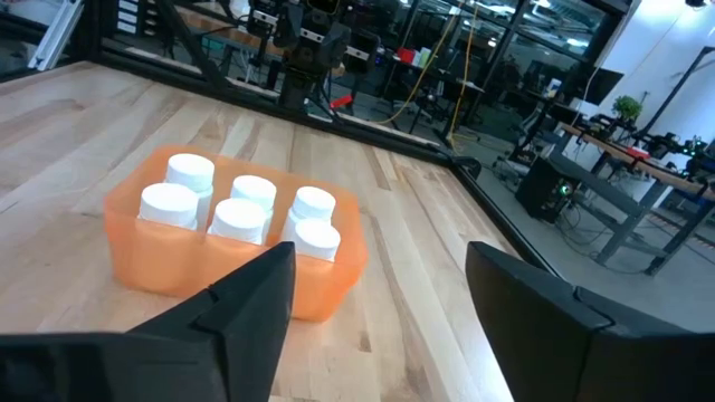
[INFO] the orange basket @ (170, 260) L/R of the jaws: left
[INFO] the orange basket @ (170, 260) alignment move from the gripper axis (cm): left by 13.4 / down by 6.8
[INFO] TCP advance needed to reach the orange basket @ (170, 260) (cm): 11.8
